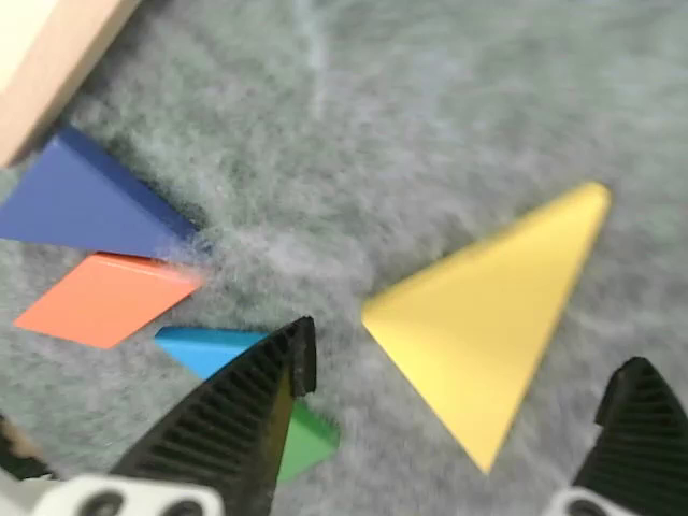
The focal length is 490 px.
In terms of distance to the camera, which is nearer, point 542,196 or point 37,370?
point 542,196

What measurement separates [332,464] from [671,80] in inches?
6.24

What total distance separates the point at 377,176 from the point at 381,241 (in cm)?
1.8

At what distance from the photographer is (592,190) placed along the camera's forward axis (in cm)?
11.3

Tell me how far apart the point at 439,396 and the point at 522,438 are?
0.038 meters

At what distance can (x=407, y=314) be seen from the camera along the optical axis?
134mm

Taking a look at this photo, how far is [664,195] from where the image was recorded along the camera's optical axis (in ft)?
0.376

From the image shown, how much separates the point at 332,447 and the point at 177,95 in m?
0.124

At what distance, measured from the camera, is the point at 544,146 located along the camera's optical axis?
11.3cm

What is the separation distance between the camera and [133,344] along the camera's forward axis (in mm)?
165

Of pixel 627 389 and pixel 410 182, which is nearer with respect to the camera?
pixel 627 389

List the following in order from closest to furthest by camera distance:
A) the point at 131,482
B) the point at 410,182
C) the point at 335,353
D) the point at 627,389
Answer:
the point at 131,482 < the point at 627,389 < the point at 410,182 < the point at 335,353

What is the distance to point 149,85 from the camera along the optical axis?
11.8cm

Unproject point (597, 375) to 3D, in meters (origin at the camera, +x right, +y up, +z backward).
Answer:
(0.076, -0.036, -0.145)

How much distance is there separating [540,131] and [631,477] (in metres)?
0.072

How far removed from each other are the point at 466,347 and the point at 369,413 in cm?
4.7

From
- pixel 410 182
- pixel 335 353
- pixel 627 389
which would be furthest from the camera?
pixel 335 353

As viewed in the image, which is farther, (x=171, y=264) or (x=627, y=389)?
(x=171, y=264)

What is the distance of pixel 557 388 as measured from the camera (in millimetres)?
149

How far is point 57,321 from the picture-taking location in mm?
151

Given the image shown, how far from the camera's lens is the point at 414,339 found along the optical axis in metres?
0.138

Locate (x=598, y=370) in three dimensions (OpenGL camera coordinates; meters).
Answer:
(0.076, -0.034, -0.143)

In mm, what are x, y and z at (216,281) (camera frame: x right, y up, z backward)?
(-36, -8, -146)
